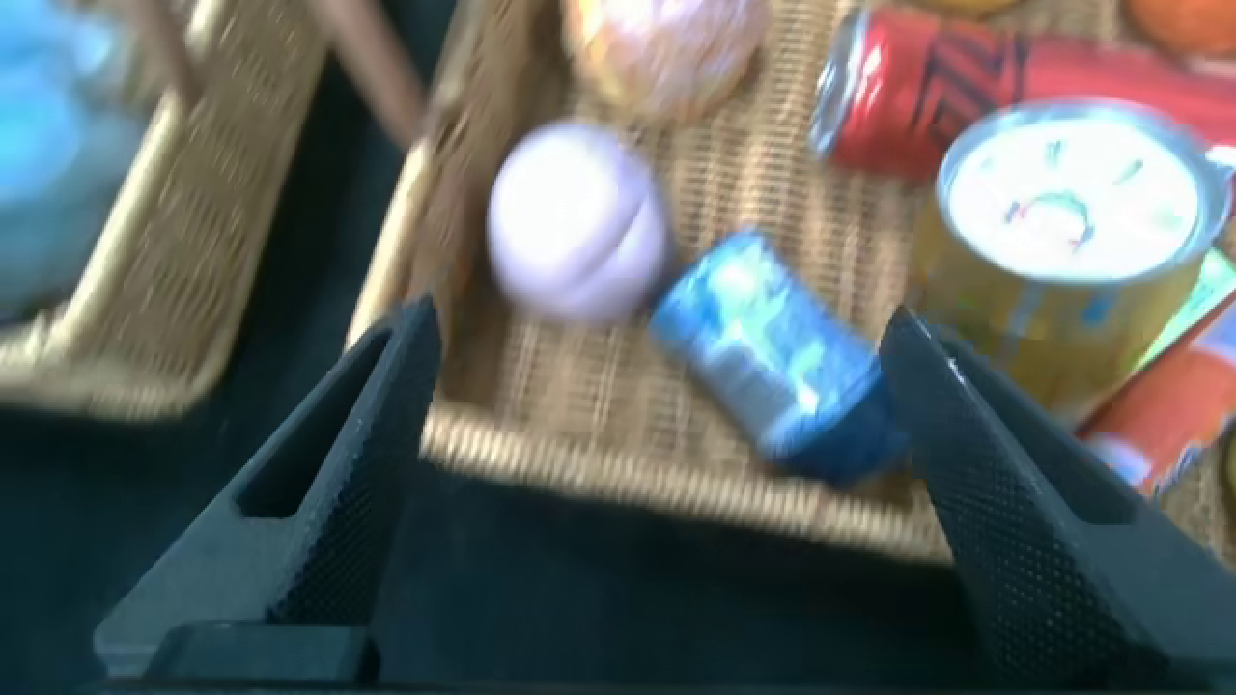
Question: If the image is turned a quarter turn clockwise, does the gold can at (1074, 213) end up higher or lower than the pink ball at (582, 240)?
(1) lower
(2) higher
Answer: 1

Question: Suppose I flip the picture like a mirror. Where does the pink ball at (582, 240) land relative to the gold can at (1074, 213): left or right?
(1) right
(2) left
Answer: 1

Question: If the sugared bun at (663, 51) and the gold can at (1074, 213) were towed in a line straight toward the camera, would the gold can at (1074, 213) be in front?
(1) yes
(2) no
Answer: 1

